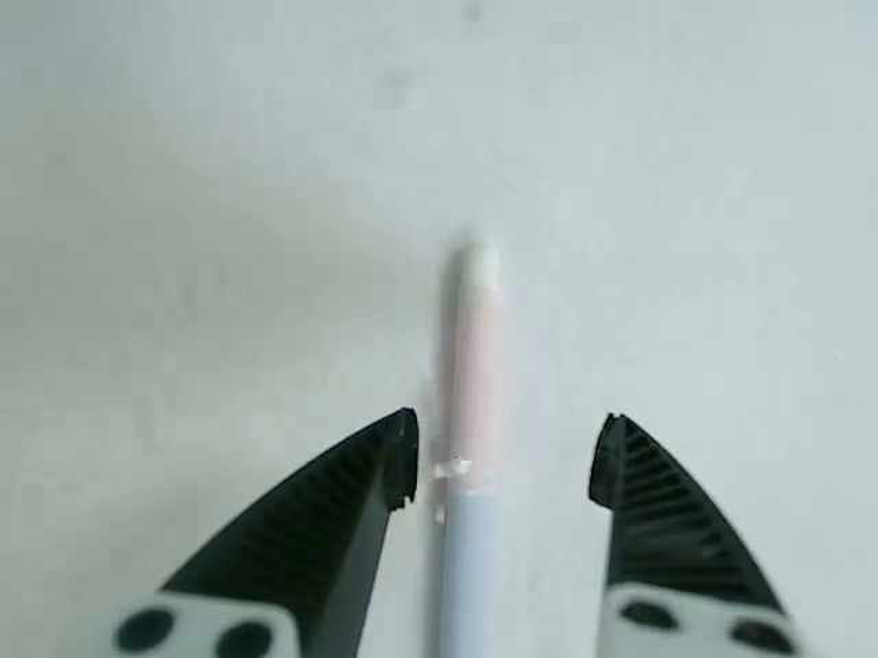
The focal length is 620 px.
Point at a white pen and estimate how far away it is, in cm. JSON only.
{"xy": [468, 558], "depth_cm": 18.7}
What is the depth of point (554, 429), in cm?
19.2
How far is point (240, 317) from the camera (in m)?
0.17
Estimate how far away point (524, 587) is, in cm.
19.0
